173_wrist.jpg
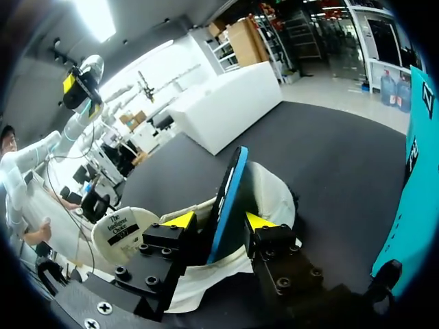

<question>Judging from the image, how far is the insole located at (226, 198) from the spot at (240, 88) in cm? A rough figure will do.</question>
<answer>About 32 cm apart.</answer>
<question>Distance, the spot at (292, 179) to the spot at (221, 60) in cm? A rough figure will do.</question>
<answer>My estimate is 479 cm.</answer>
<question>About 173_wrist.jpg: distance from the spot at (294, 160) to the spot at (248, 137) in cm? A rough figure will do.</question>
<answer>Close to 15 cm.</answer>
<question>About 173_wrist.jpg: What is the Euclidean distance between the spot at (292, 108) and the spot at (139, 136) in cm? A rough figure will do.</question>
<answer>roughly 362 cm</answer>
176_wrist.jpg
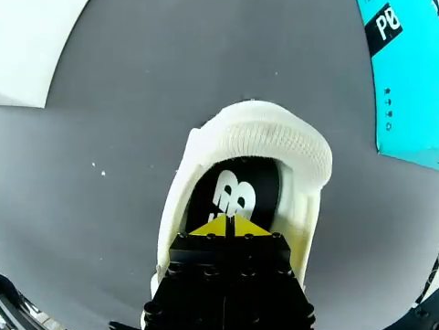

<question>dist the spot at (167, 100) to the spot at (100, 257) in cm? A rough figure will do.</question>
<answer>Just about 18 cm.</answer>
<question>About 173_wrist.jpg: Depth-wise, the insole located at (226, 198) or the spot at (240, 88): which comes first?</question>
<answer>That's the insole located at (226, 198).</answer>
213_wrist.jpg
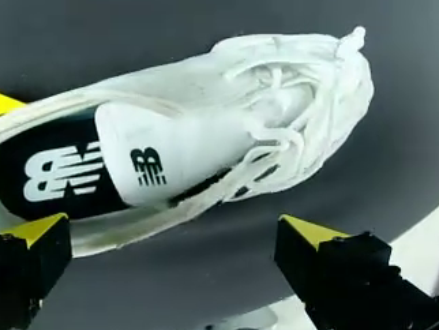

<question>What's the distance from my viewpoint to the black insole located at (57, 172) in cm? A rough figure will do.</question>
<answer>It's roughly 14 cm from the lens.</answer>
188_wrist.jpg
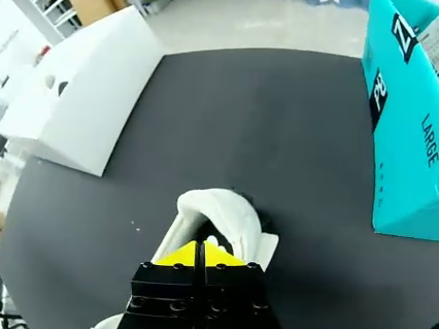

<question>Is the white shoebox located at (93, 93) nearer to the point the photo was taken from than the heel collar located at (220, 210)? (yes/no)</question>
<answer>No.</answer>
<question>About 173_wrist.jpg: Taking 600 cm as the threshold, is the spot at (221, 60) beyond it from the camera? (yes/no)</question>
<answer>No.</answer>
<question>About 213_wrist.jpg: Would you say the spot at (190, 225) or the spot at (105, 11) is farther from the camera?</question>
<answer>The spot at (190, 225) is more distant.</answer>
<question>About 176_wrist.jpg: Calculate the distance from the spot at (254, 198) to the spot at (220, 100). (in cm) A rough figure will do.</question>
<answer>Estimated: 9 cm.</answer>
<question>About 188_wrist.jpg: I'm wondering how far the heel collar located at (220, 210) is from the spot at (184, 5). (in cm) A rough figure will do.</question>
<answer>approx 307 cm</answer>
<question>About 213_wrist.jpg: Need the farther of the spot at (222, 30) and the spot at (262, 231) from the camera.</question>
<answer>The spot at (262, 231) is the more distant one.</answer>
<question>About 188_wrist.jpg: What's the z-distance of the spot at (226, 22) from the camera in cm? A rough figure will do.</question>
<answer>Approximately 182 cm.</answer>
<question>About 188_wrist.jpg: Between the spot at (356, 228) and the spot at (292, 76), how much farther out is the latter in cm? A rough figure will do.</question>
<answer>Depth difference is 11 cm.</answer>
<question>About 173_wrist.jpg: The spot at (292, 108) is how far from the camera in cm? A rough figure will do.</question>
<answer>Roughly 37 cm.</answer>
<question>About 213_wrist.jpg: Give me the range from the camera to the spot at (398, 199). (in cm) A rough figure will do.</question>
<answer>It's 31 cm away.</answer>
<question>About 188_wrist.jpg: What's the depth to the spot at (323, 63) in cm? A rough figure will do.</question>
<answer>31 cm from the camera.</answer>
